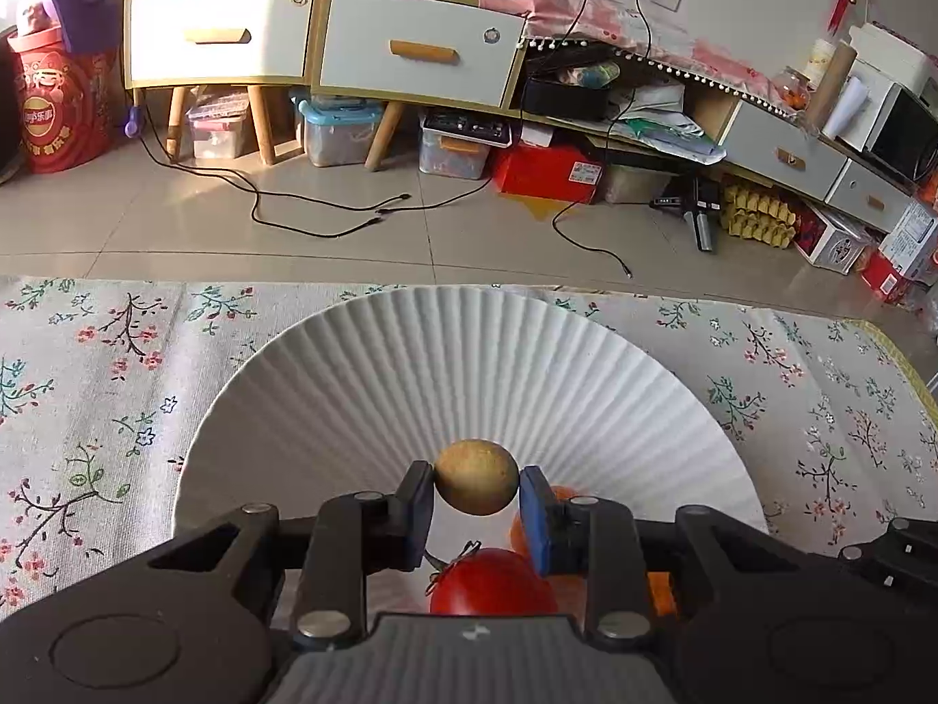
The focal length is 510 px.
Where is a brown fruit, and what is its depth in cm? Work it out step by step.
Location: (477, 476)
Edges: (476, 438), (476, 516)
Apparent size = 516 - 438 = 78 px
Actual size ≈ 2.3 cm
Depth = focal length × actual size / apparent size = 510 × 2.3 / 78 = 15.0 cm
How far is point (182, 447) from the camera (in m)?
0.178
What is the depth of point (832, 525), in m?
0.228
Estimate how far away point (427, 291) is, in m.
0.213
